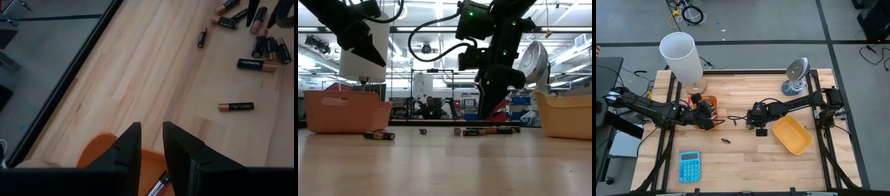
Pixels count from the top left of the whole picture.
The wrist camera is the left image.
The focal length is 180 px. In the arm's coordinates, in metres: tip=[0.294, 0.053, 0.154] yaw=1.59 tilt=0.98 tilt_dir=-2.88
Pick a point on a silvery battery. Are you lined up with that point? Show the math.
Silvery battery: pixel (158, 183)
Spot straight below the gripper: (182, 176)
Error right in the image ~ -0.030 m
Error up in the image ~ -0.007 m
Image right, in the arm's axes = (cos(yaw), sin(yaw)) = (cos(1.59), sin(1.59)) = (-0.019, 1.000)
Image up, in the arm's axes = (-sin(yaw), cos(yaw)) = (-1.000, -0.019)
Move = error right * image right + error up * image up = -0.030 * (-0.019, 1.000) + (-0.007) * (-1.000, -0.019) = (0.008, -0.030) m
Goal = tip + move = (0.294, 0.053) + (0.008, -0.030) = (0.302, 0.023) m
Distance to move = sqrt(0.008**2 + (-0.030)**2) = 0.031 m
Lined up (within 0.02 m)? 0.031 >= 0.02, so no
